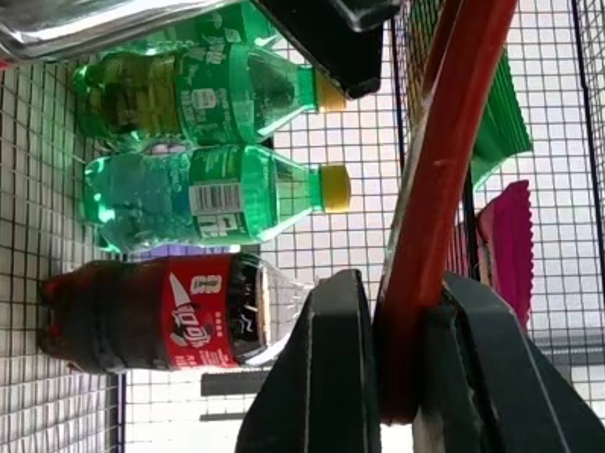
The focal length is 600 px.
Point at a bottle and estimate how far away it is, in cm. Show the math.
Position in the image: (228, 195)
Edge pixels: (82, 205), (348, 188)
Size in the image = sqrt((348 - 82)^2 + (205 - 188)^2) = 267 px
Physical size: about 16.0 cm
Depth = focal length * physical size / size in the image = 600 * 16.0 / 267 = 36.0 cm
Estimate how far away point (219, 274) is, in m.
0.301
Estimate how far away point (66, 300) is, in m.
0.303
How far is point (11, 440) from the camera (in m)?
0.264
